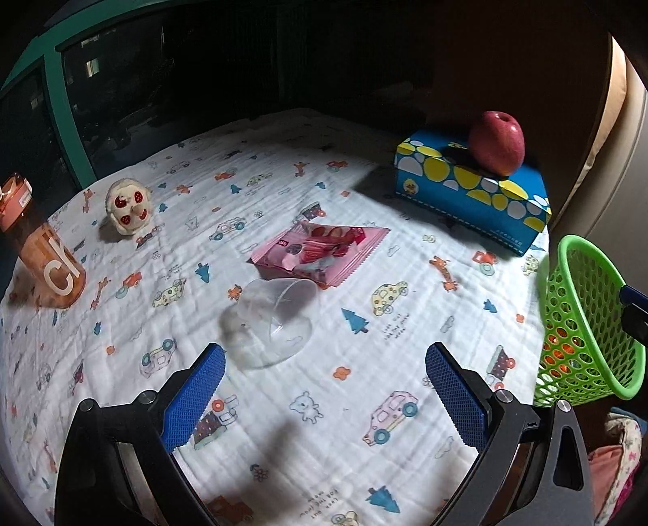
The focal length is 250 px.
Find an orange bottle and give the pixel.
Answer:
(41, 251)

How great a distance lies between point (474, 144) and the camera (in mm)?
236

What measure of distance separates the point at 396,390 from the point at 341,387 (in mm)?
47

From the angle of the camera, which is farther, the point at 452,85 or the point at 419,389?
the point at 452,85

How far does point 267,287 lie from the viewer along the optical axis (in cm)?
19.0

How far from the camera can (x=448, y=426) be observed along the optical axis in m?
0.160

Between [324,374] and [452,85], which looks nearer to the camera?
[324,374]

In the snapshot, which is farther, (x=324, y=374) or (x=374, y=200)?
(x=374, y=200)

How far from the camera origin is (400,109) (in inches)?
19.51

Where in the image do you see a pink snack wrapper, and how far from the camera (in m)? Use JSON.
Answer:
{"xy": [320, 249], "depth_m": 0.237}

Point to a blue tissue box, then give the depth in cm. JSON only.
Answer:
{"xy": [478, 194], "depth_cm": 25.6}

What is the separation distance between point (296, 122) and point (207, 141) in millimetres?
234

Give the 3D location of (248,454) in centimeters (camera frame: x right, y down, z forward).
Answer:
(-5.9, 14.0, 15.2)

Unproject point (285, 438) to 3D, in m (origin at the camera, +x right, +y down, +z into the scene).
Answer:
(-0.029, 0.127, 0.163)

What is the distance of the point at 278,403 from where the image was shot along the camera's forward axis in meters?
0.181

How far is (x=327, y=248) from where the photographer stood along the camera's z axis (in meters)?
0.233

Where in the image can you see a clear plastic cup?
[269, 322]

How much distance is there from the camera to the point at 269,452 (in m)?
0.155

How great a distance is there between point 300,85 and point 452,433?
86.8 cm

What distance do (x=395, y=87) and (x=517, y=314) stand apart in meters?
0.564

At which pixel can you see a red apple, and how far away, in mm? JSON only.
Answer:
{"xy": [498, 142], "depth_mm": 205}

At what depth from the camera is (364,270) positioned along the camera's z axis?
266 mm

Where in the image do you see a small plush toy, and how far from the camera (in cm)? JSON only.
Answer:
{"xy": [128, 206], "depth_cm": 26.8}
